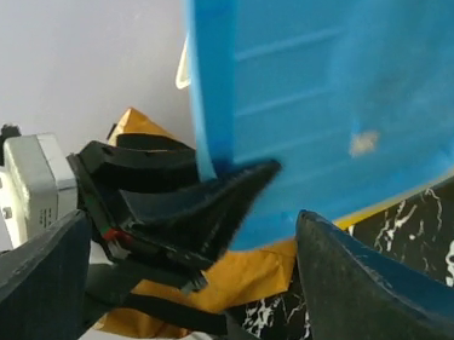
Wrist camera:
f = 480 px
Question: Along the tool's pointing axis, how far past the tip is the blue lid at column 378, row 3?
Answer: about 122mm

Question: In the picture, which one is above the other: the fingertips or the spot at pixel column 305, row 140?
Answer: the spot at pixel column 305, row 140

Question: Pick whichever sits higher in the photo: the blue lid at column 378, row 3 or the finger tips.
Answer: the blue lid at column 378, row 3

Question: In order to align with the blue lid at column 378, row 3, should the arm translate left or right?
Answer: right

